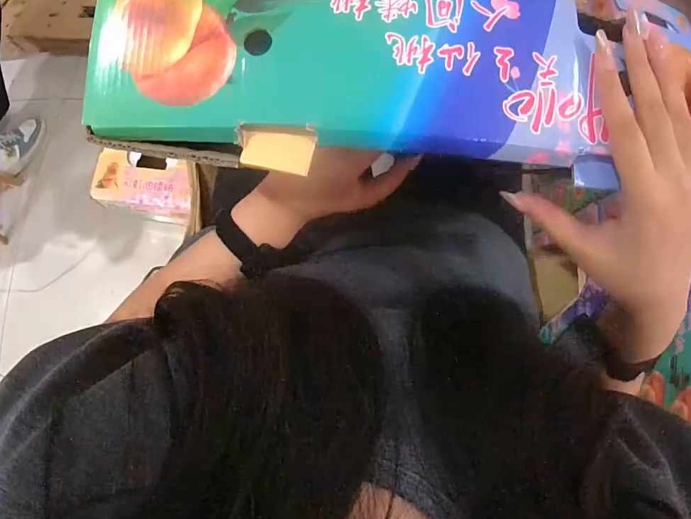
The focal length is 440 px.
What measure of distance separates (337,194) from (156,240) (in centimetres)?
73.9

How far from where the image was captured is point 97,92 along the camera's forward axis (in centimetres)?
19.3

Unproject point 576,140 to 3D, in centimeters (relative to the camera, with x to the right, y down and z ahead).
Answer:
(12.2, -5.9, 19.7)

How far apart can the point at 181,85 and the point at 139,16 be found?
0.050m

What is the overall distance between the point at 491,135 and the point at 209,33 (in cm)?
14.9

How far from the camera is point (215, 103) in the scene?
7.67 inches

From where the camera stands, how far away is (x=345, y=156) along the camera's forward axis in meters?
0.351

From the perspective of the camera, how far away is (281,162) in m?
0.206

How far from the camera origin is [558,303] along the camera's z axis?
19.84 inches

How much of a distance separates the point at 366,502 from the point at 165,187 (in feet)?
2.444

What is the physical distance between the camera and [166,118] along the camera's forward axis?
0.645 feet

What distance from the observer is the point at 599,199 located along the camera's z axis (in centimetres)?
21.5

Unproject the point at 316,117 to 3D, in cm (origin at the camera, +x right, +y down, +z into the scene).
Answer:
(-1.3, -6.6, 19.6)

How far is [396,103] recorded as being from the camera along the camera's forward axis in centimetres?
19.5

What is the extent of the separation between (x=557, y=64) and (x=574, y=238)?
10.1 centimetres

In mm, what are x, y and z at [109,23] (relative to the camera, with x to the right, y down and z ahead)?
(-127, -127, 184)

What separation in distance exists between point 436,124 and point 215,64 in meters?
0.112

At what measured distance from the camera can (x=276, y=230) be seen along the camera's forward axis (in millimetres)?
375
